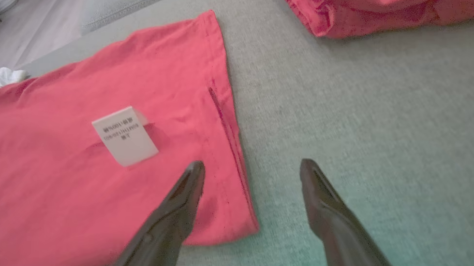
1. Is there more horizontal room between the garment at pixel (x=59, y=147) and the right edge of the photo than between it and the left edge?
Yes.
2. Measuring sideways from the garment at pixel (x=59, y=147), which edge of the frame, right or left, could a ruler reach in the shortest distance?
Left.
